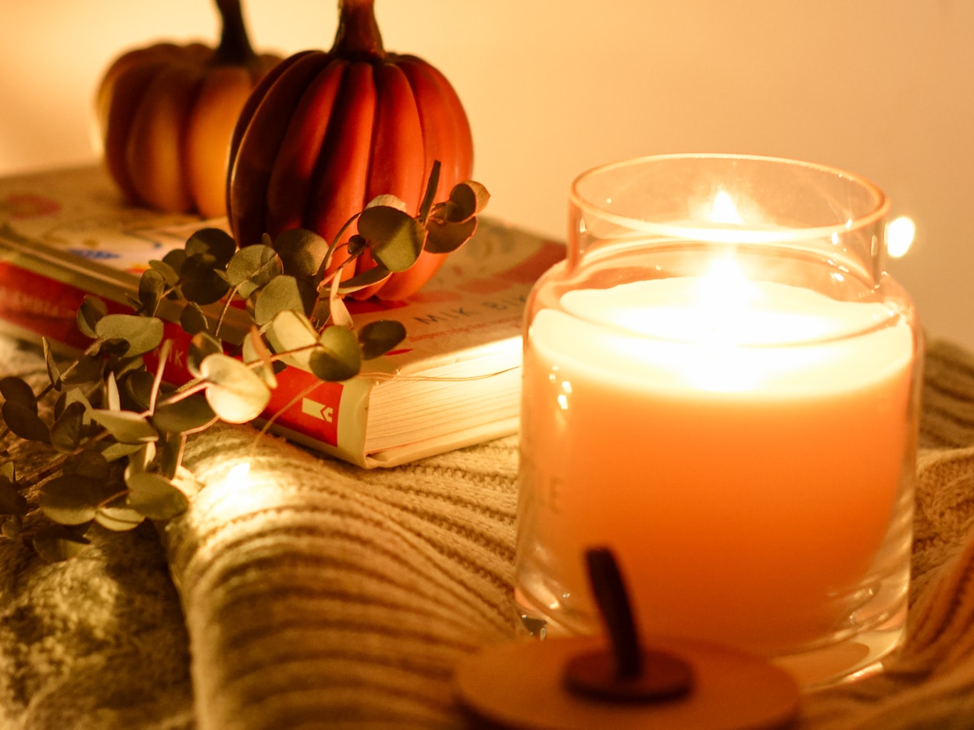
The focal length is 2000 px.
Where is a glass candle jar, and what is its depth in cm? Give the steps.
Pixel: (724, 411)
Endpoints: (697, 154), (747, 649)
Size in the image = sqrt((747 - 697)^2 + (649 - 154)^2) = 498 px
True size: about 10.9 cm
Depth = focal length * true size / size in the image = 2000 * 10.9 / 498 = 43.8 cm
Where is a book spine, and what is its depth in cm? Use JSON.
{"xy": [58, 303], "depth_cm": 59.8}
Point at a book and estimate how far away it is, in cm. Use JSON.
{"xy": [109, 249], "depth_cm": 61.4}
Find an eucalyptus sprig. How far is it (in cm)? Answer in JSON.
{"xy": [139, 386], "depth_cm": 48.9}
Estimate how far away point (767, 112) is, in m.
0.741
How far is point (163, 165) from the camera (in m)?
0.652
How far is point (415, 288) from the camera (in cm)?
56.9
